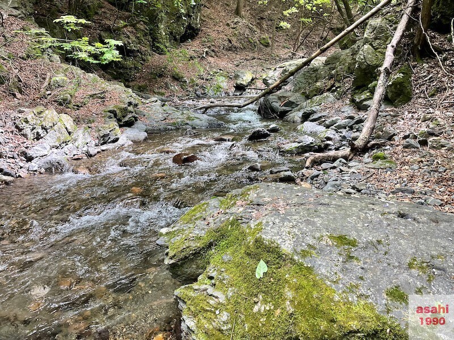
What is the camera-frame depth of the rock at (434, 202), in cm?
311.5
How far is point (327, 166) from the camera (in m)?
5.203
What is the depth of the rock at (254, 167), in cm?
620.3
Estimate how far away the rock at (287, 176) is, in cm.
488.7
